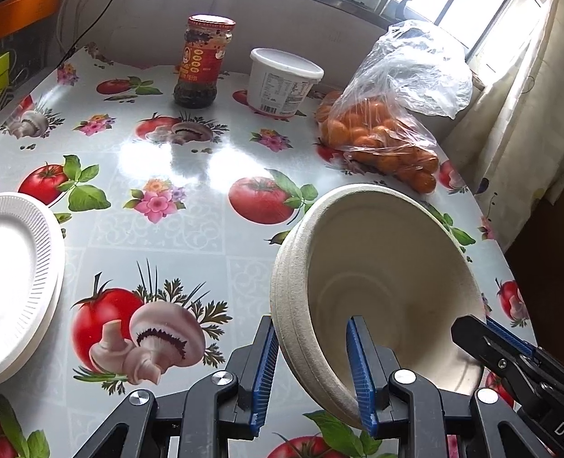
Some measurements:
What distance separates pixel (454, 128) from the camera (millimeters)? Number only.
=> 633
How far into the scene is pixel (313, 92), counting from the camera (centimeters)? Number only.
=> 56.2
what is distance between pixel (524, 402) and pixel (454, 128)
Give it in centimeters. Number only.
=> 76.4
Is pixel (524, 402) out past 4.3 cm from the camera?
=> Yes
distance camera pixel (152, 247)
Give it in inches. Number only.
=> 8.4
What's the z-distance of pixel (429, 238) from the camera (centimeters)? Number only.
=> 15.9
